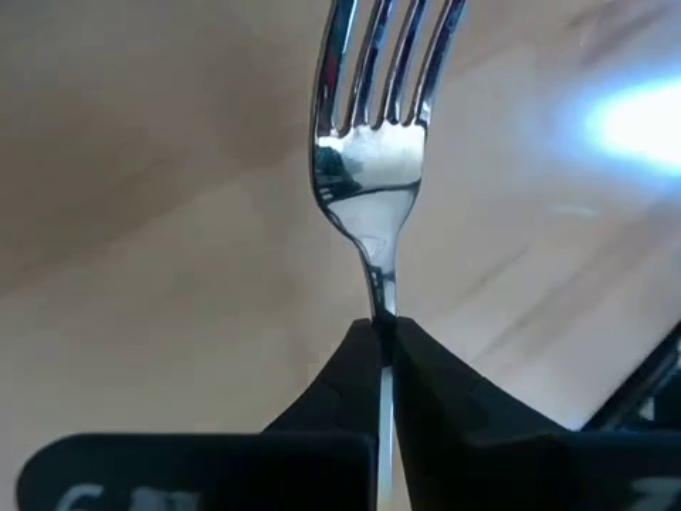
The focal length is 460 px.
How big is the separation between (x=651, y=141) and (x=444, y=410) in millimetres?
211

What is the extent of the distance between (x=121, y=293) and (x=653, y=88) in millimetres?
227

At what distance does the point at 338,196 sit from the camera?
9.7 cm

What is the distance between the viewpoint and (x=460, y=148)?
14.4 cm

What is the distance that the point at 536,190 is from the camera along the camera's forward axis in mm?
172

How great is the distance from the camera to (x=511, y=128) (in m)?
0.155

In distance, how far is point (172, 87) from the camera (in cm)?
9.3

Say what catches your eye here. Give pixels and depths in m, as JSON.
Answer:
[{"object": "fork", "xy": [372, 135], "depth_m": 0.094}]

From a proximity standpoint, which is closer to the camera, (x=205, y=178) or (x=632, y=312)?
(x=205, y=178)

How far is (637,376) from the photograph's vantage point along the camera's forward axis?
10.66 inches

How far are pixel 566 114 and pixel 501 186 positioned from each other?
4.2 centimetres

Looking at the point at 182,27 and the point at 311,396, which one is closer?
the point at 311,396

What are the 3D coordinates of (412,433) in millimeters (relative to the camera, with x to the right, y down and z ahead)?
(12, 30, 77)

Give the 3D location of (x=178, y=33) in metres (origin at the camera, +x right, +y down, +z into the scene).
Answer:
(-0.032, -0.044, 0.091)

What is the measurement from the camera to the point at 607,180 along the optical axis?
199 mm

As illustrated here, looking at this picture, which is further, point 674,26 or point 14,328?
point 674,26

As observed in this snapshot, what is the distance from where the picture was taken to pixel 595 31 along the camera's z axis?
16.8cm

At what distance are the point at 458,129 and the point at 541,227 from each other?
0.207 ft
